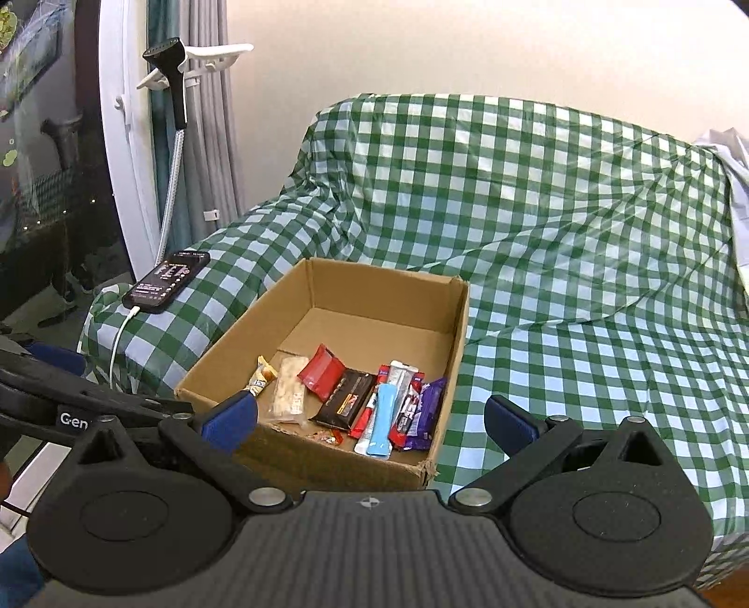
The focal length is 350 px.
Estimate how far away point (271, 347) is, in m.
0.521
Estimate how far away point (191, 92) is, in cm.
68.8
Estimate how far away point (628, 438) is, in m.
0.069
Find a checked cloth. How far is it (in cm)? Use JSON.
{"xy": [586, 231], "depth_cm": 65.4}
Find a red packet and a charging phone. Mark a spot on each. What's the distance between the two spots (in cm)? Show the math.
Red packet: at (321, 374), depth: about 46.0 cm
Charging phone: at (154, 292), depth: about 41.3 cm
Gap across the image: about 25.6 cm
Depth gap = 46.0 - 41.3 = 4.7 cm
Distance = sqrt(gap across the image^2 + depth gap^2) = sqrt(25.6^2 + 4.7^2) = 26.0 cm
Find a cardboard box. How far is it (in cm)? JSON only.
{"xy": [373, 315], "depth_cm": 61.0}
